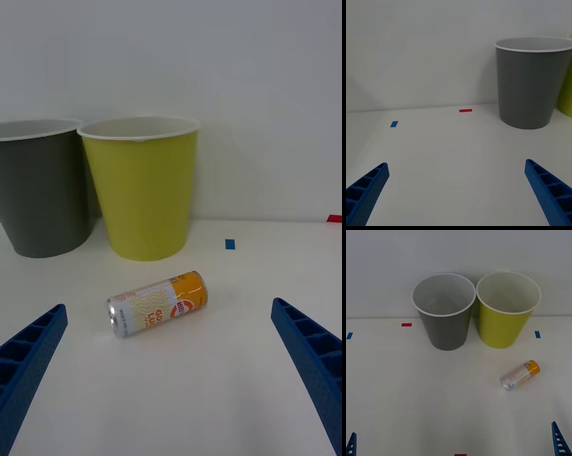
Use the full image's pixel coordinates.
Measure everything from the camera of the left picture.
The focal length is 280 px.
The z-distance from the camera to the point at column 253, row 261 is 20.1 in.
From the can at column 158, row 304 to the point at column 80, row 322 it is 4.8 in.
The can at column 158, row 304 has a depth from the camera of 14.4 in.
